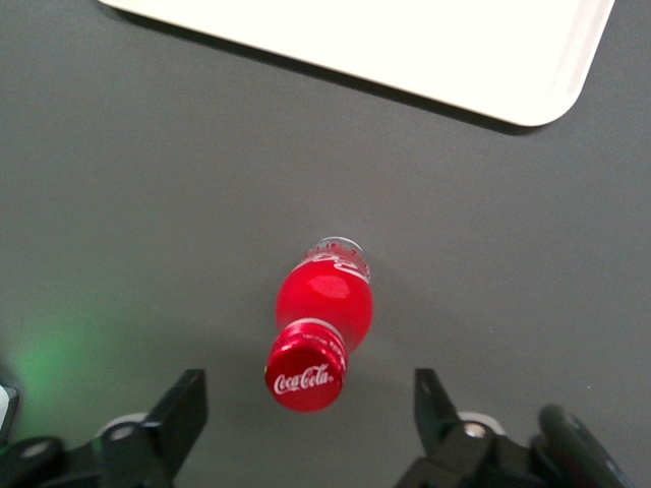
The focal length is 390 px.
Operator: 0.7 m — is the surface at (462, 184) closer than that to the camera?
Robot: yes
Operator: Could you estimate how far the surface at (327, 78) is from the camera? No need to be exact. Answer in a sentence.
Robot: The surface at (327, 78) has a depth from the camera of 0.29 m.
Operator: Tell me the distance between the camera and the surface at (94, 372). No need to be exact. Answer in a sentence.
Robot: Measured from the camera, the surface at (94, 372) is 0.33 m away.
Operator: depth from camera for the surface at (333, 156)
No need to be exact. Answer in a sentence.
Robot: The z-distance from the camera to the surface at (333, 156) is 0.30 m.
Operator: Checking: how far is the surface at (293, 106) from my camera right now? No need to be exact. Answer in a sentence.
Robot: The depth of the surface at (293, 106) is 0.29 m.
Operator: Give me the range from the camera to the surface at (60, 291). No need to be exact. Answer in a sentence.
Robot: From the look of it, the surface at (60, 291) is 0.32 m from the camera.
